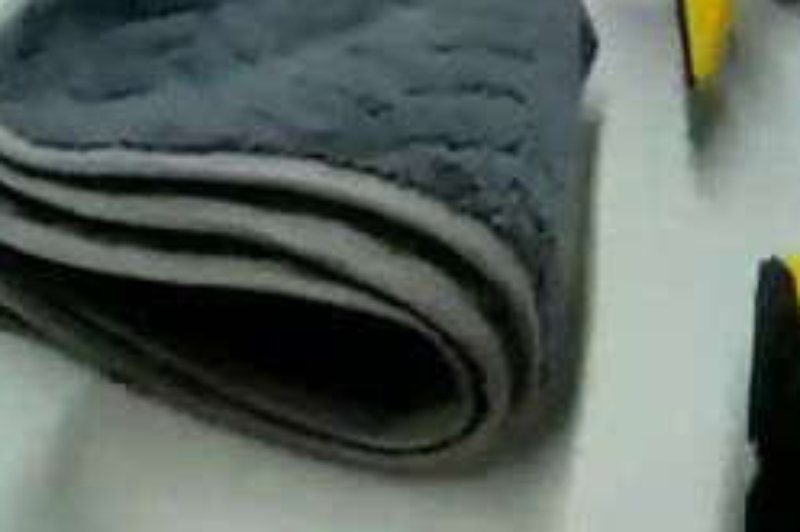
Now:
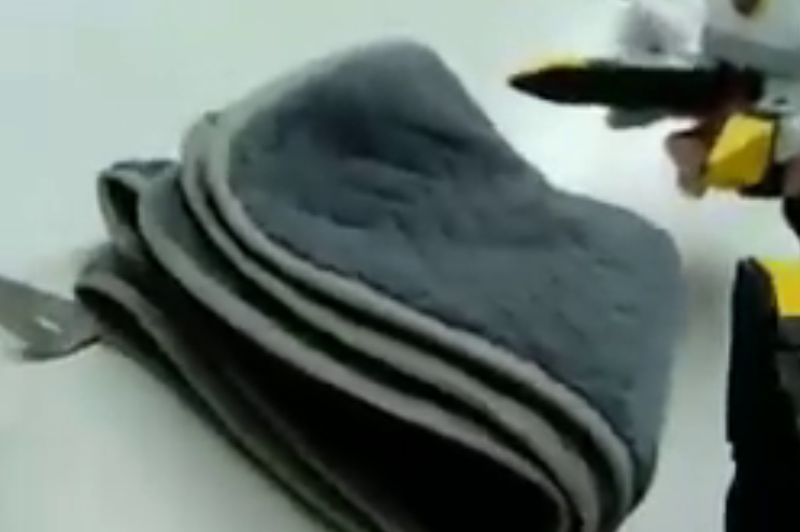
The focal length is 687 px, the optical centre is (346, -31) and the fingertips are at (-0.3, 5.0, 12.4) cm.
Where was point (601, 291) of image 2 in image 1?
[436, 45]
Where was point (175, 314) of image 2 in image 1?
[10, 269]
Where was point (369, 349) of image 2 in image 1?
[146, 219]
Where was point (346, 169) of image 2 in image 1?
[117, 40]
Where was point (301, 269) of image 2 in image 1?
[67, 160]
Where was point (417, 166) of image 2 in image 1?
[198, 3]
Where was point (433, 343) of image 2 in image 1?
[197, 180]
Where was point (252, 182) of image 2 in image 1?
[7, 96]
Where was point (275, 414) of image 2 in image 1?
[130, 332]
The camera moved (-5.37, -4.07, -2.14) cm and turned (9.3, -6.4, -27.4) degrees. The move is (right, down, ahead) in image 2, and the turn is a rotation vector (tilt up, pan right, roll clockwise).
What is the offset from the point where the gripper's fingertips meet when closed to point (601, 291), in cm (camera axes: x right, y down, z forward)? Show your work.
Same point in image 1: (436, 45)
Lens distortion: too large to triangulate
Depth ≈ 16.9 cm
Right of the camera ≈ 7.2 cm
Down from the camera ≈ 9.1 cm
From the fingertips = (right, down, depth) - fingertips = (7.2, 9.1, 16.9) - (-0.3, 5.0, 12.4) = (7.5, 4.1, 4.5) cm
Between the fingers? no
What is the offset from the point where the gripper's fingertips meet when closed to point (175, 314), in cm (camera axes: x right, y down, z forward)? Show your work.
Same point in image 1: (10, 269)
Lens distortion: too large to triangulate
Depth ≈ 17.0 cm
Right of the camera ≈ -4.8 cm
Down from the camera ≈ 9.6 cm
From the fingertips = (right, down, depth) - fingertips = (-4.8, 9.6, 17.0) - (-0.3, 5.0, 12.4) = (-4.5, 4.6, 4.6) cm
Between the fingers? no
